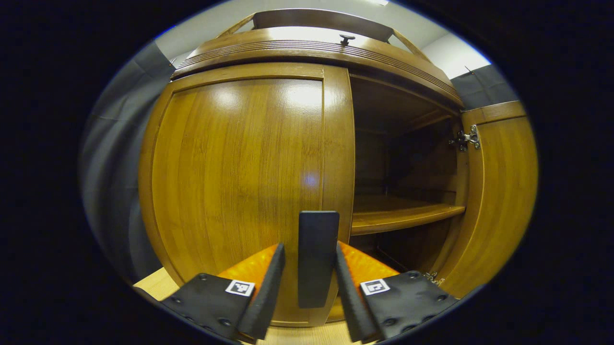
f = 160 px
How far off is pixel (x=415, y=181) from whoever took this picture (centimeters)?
It's 36.2cm away.
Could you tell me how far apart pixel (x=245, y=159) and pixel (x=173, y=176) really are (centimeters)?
About 9.8cm, straight-line.
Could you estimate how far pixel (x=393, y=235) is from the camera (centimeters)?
Pixel (x=393, y=235) sits about 44.1cm away.
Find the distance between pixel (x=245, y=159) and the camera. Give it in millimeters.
The depth is 140mm.
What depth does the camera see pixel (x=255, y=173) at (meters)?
Close to 0.141m.
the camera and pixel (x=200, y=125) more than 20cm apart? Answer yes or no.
no
